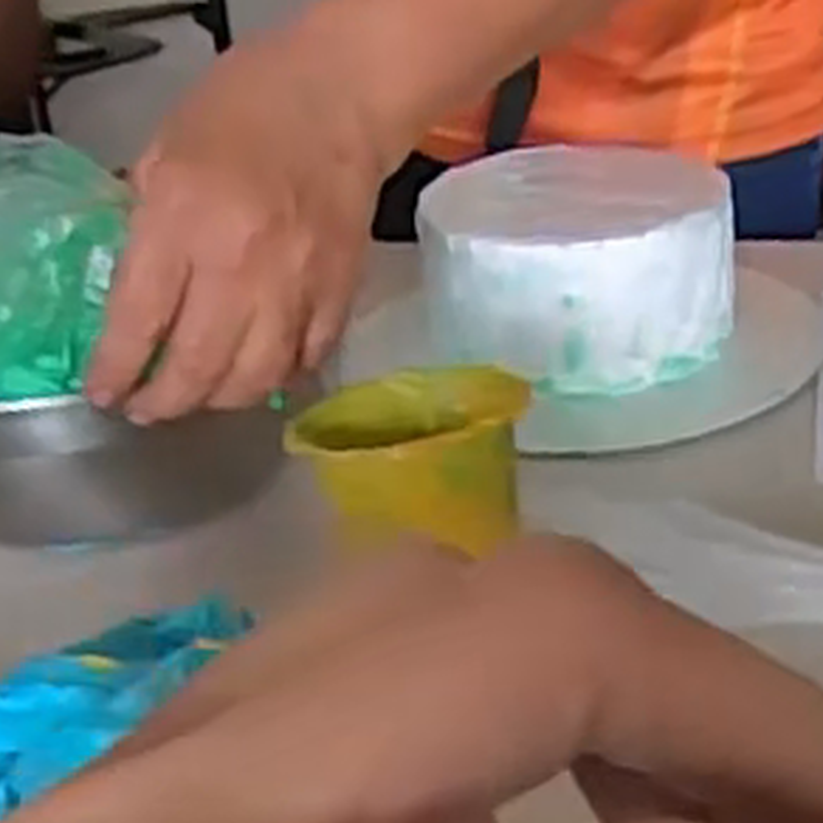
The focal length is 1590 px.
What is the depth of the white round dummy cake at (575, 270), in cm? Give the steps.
Endpoints: (420, 266), (734, 266)
Real span ≈ 15.3 cm
Span in pixels = 734 - 420 = 314 px
Depth = focal length × real span / span in pixels = 1590 × 15.3 / 314 = 77.5 cm
